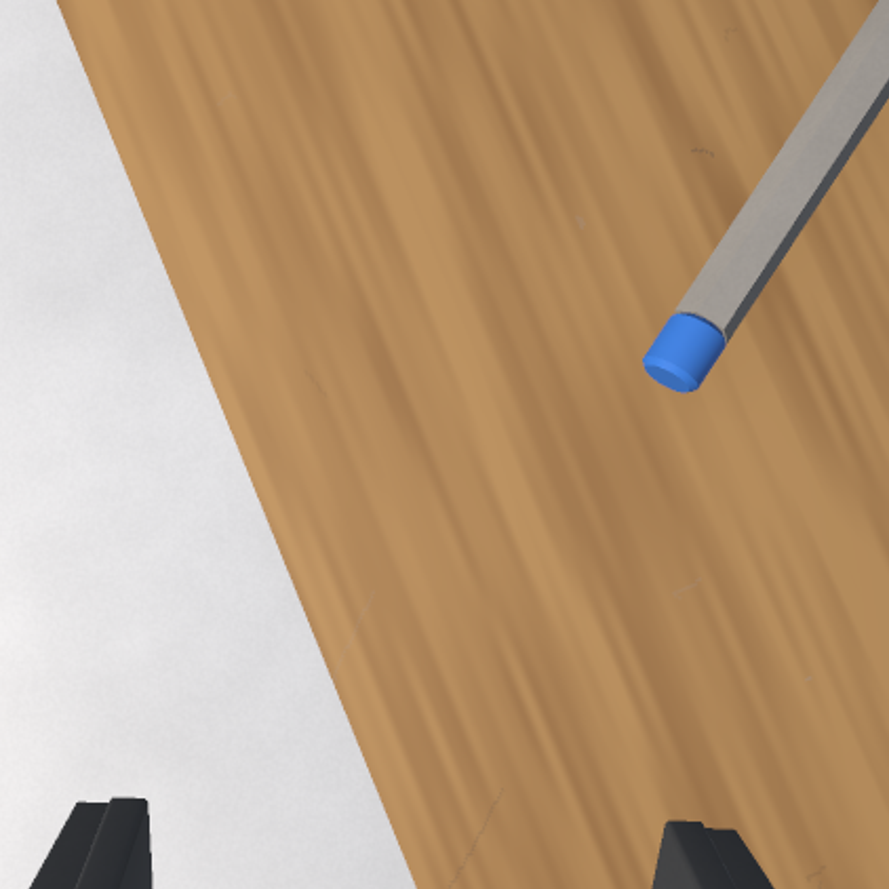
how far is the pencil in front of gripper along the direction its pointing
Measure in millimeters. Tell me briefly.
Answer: Still 45 millimetres.
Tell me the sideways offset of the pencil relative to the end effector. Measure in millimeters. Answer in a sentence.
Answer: It comes to 61 millimetres right.
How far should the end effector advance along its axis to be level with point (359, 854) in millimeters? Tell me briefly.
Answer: About 14 millimetres along the axis.
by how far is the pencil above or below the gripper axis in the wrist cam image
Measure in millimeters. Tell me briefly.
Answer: Should be 95 millimetres up.
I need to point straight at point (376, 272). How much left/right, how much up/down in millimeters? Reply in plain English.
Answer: 4 millimetres left and 81 millimetres up to line up with point (376, 272).
